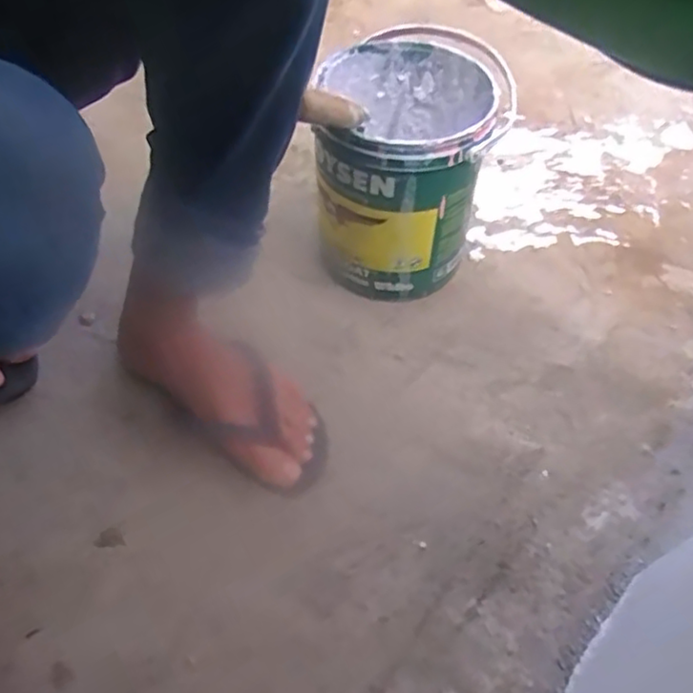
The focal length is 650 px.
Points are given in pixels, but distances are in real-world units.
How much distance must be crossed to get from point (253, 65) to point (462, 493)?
0.394 metres

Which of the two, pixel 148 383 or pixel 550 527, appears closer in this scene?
pixel 550 527

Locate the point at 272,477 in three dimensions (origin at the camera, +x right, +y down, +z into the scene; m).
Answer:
(-0.065, 0.115, 0.565)

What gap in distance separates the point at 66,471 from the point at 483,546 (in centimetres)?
38.4

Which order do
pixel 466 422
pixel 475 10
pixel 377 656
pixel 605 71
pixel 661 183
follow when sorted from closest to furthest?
pixel 377 656
pixel 466 422
pixel 661 183
pixel 605 71
pixel 475 10

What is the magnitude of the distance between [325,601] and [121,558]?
0.174 m

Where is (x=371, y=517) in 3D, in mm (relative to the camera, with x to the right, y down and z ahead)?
(22, 149, 564)

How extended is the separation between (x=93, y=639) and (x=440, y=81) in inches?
23.52

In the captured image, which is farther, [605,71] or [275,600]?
[605,71]

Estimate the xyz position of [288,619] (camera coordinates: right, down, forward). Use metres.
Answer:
(-0.046, 0.216, 0.514)

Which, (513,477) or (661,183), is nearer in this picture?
(513,477)

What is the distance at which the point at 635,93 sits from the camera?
947 mm

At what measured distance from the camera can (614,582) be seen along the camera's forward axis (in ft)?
1.740

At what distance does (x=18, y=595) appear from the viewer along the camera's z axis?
1.741 ft

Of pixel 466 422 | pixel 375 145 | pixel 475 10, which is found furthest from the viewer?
pixel 475 10

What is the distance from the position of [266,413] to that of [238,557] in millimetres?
124

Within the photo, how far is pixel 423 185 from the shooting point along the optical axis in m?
0.583

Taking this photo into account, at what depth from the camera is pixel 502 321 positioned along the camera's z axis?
69.2 cm

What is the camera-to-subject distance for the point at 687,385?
648 mm

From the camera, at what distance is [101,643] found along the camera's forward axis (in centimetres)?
50.0

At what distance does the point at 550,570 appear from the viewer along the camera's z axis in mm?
538

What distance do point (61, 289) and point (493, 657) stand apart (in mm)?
417

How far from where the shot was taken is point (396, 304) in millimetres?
711
